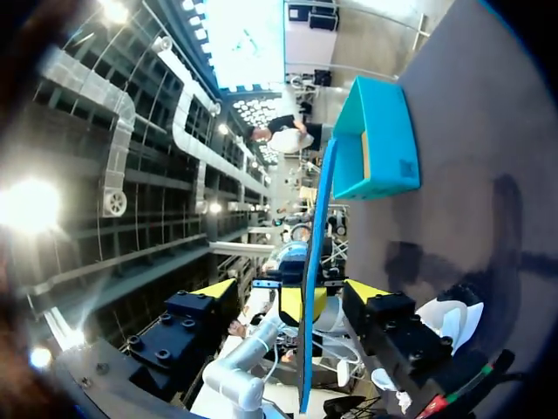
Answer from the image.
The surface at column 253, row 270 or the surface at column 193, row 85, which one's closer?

The surface at column 193, row 85

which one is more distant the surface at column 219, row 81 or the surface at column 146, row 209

The surface at column 146, row 209

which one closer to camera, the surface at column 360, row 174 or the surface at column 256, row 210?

The surface at column 360, row 174

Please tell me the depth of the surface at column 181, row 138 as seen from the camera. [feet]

12.7 ft

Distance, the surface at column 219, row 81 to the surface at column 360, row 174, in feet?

5.1 ft

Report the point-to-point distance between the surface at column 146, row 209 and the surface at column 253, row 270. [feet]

15.1 ft

